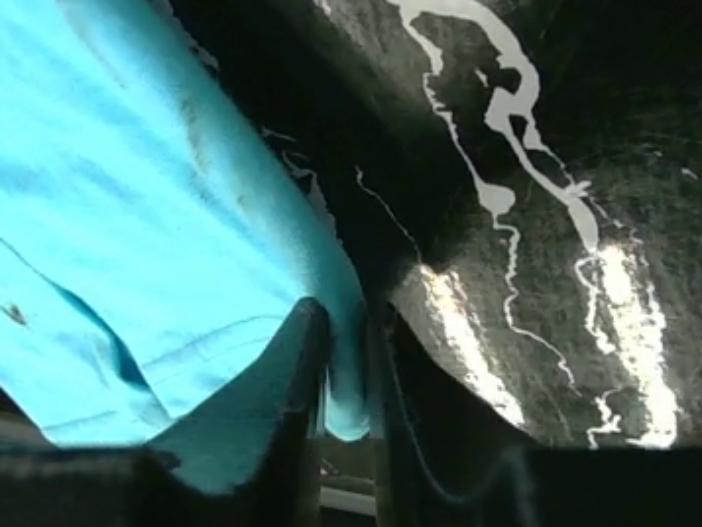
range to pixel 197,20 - 5.5 inches
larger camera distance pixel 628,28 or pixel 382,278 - Pixel 382,278
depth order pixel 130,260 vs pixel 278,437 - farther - Pixel 130,260
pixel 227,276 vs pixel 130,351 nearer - Pixel 227,276
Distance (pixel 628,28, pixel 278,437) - 2.8 inches
